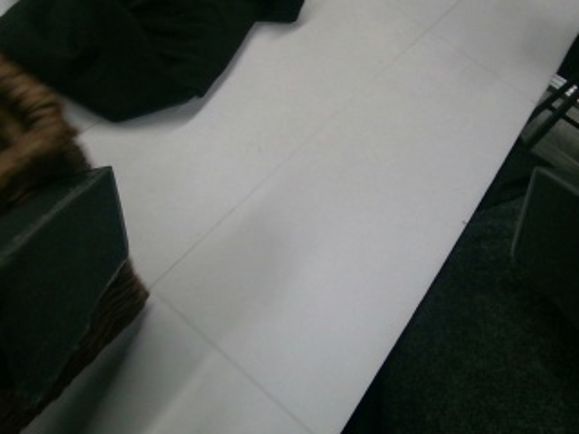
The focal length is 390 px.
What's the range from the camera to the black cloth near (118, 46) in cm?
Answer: 20.8 cm.
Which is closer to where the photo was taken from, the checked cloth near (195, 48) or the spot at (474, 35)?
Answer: No checked cloth visible.
